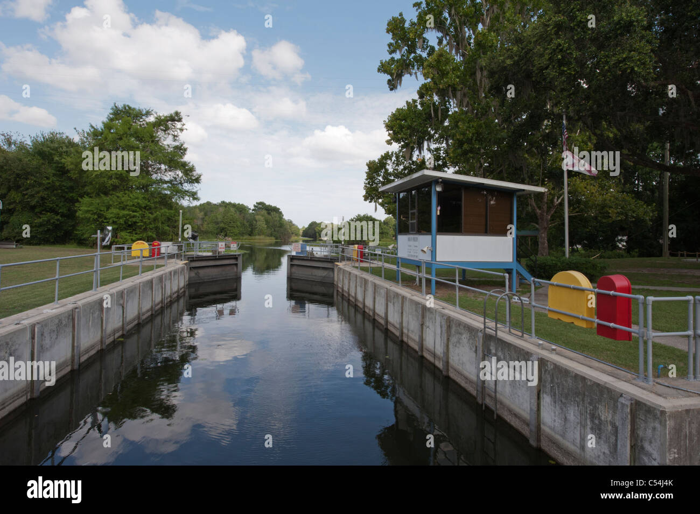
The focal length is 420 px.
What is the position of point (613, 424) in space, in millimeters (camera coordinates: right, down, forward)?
(2996, 1907, 4730)

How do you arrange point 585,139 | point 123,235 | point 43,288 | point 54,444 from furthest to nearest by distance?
point 123,235 > point 585,139 > point 43,288 > point 54,444

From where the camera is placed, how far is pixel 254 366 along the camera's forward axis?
11188mm

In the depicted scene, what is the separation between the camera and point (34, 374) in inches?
310

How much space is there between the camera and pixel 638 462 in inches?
175

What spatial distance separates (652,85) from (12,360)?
61.3ft

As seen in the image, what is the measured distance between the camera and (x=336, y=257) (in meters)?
34.0

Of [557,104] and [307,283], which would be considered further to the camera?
[307,283]

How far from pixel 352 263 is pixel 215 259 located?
1096cm

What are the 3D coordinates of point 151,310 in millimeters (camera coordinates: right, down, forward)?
(-8412, 2283, 17609)

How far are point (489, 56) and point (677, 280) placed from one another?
12.3 m

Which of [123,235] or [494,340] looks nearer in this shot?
[494,340]

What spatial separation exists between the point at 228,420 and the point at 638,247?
48788 mm

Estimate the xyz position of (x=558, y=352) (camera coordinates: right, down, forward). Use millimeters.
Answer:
(3199, 1461, 6367)

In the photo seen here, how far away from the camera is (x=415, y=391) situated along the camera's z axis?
973cm

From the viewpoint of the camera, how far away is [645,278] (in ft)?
58.4

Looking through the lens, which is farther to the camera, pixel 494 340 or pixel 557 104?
pixel 557 104

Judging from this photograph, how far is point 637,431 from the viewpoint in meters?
4.43

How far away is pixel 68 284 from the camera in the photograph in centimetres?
1530

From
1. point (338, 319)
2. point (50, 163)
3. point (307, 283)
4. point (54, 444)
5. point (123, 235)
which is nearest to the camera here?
point (54, 444)

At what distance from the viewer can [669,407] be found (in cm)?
415

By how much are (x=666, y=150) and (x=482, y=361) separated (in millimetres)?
34543

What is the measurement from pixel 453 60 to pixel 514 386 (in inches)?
898
